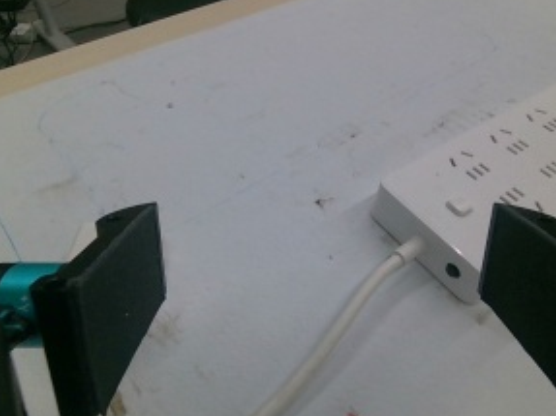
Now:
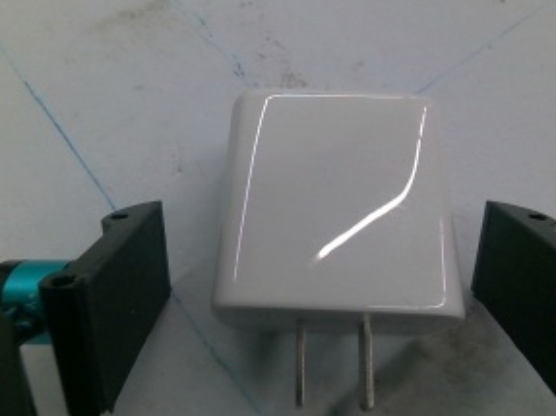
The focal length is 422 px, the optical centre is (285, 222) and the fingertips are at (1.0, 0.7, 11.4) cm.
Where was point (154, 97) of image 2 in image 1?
[58, 225]
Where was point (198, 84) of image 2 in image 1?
[81, 219]
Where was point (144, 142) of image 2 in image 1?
[48, 246]
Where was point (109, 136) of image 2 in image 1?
[33, 244]
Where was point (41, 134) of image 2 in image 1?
[1, 242]
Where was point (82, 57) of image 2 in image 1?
[28, 206]
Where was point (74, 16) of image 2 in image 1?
[29, 186]
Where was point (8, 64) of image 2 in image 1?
out of view
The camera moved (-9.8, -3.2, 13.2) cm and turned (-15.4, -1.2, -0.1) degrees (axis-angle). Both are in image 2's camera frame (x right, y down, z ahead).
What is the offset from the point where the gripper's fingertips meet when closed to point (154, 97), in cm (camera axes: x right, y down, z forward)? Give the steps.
In image 1: (58, 225)
Lens distortion: small
Without the rotation = (58, 225) rotated by (15.4, 1.2, 0.1) degrees = (62, 109)
Disparity in x = 62 − 154 = -92 px
Pixels from centre = 62 − 285 = -223 px
Depth = (focal length × move right − pixels from centre × move ahead) / disparity = (422 × (-9.8) − (-223) × 13.2) / (-92) = (-4135.6 − (-2943.6)) / (-92) = -1192 / (-92) = 13.0 cm
Right of the camera = (x − centre x) × depth / focal length = (154 − 285) × 13.0 / 422 = -4.0 cm
Down from the camera = (y − centre y) × depth / focal length = (97 − 222) × 13.0 / 422 = -3.9 cm
Offset = (right, down, depth) − fingertips = (-4.0, -3.9, 13.0) − (1.0, 0.7, 11.4) = (-5.0, -4.6, 1.6) cm
Between the fingers? no
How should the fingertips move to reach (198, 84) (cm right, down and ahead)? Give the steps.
In image 1: (81, 219)
Lens distortion: small
Without the rotation = (81, 219) rotated by (15.4, 1.2, 0.1) degrees = (84, 103)
Disparity in x = 84 − 198 = -114 px
Pixels from centre = 84 − 285 = -201 px
Depth = (focal length × move right − pixels from centre × move ahead) / disparity = (422 × (-9.8) − (-201) × 13.2) / (-114) = (-4135.6 − (-2653.2)) / (-114) = -1482.4 / (-114) = 13.0 cm
Right of the camera = (x − centre x) × depth / focal length = (198 − 285) × 13.0 / 422 = -2.7 cm
Down from the camera = (y − centre y) × depth / focal length = (84 − 222) × 13.0 / 422 = -4.3 cm
Offset = (right, down, depth) − fingertips = (-2.7, -4.3, 13.0) − (1.0, 0.7, 11.4) = (-3.7, -5.0, 1.6) cm
Between the fingers? no
